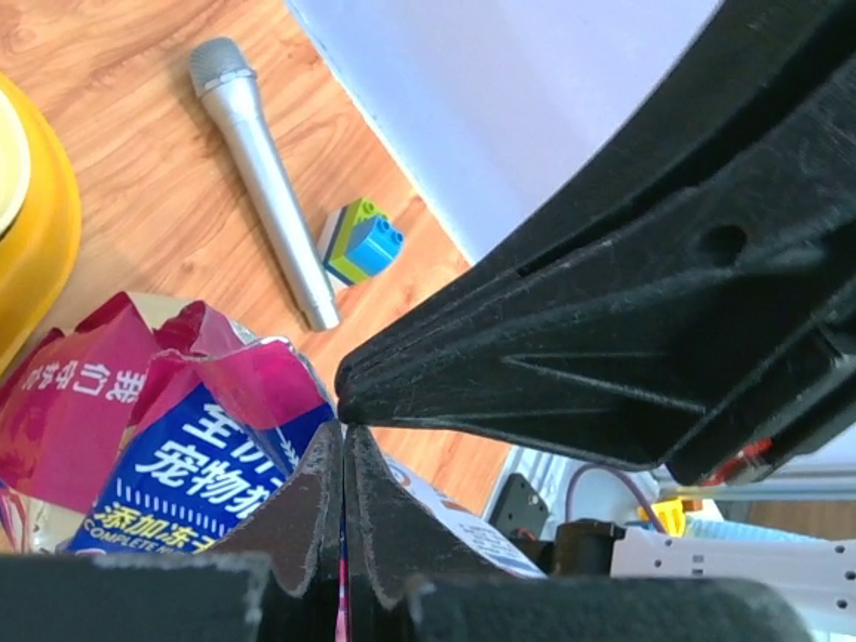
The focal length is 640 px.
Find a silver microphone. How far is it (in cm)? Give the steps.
Position in the image: (221, 74)
Edges: (205, 42), (339, 321)
Apparent span = √((339 − 205)² + (321 − 42)²) = 310 px
True span ≈ 23.1 cm
Distance = focal length × true span / apparent span = 640 × 23.1 / 310 = 47.7 cm
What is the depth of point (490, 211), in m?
0.718
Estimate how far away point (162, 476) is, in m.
0.223
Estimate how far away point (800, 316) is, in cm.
11.8
